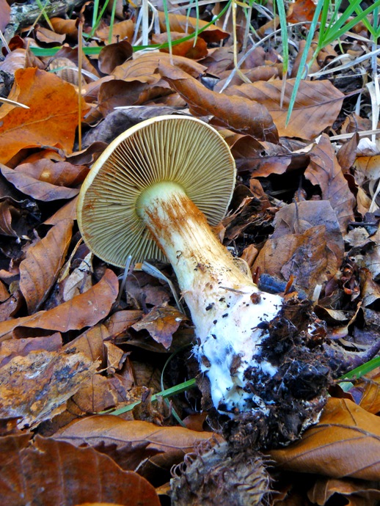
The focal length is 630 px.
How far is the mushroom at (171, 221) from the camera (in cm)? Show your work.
Edge pixels: (133, 126), (232, 414)
Physical size ≈ 11.5 cm
Size in the image = sqrt((232 - 133)^2 + (414 - 126)^2) = 305 px
Depth = focal length * physical size / size in the image = 630 * 11.5 / 305 = 23.8 cm
